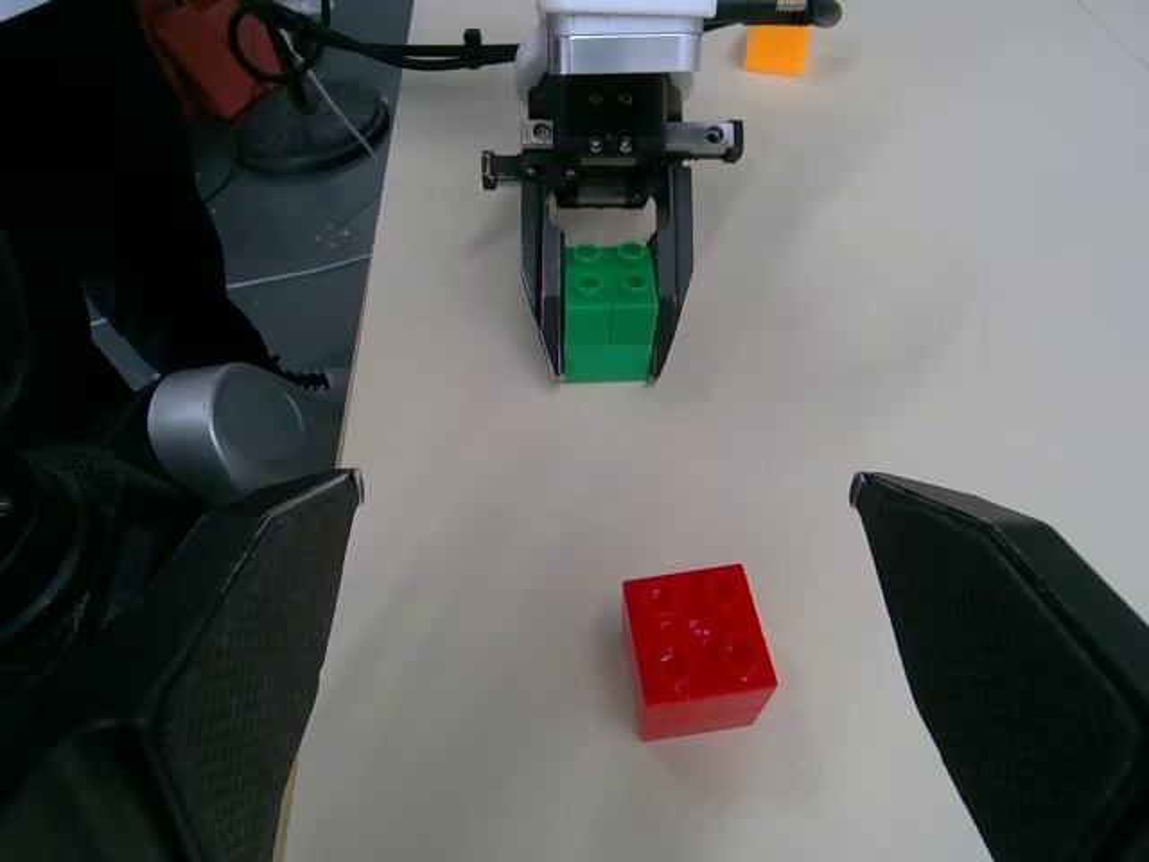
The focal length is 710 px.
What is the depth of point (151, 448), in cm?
37.7
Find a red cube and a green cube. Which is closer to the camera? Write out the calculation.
Red cube: pixel (701, 649), depth ≈ 15.6 cm
Green cube: pixel (607, 309), depth ≈ 22.1 cm
Compare the depths: 15.6 < 22.1
Answer: red cube
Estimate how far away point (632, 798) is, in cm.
17.2
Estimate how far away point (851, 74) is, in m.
0.350
